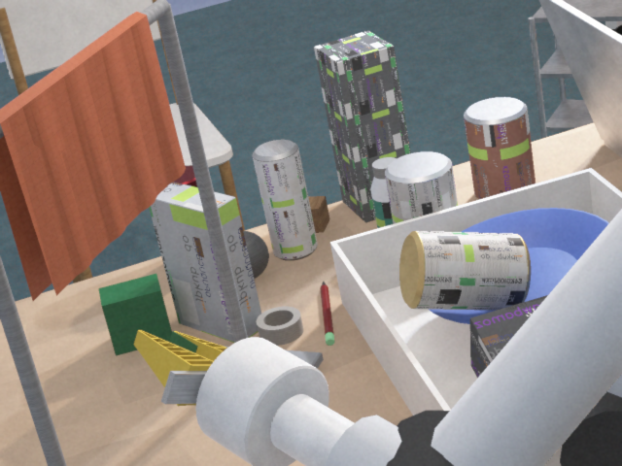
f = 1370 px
From this vantage point, how far off is the pen located at x=327, y=315? Tell me briefly.
Answer:
The z-distance from the camera to the pen located at x=327, y=315 is 144 centimetres.
Relative to the camera, is the box located at x=199, y=261 nearer than point x=9, y=146?
Answer:
Nope.
What's the camera's distance to the can located at x=464, y=270? Tell me briefly.
Answer:
In camera coordinates, the can located at x=464, y=270 has a depth of 127 centimetres.
how far away is point x=481, y=398 from the camera in this shot
Tell me briefly.
Answer:
The z-distance from the camera to point x=481, y=398 is 86 centimetres.
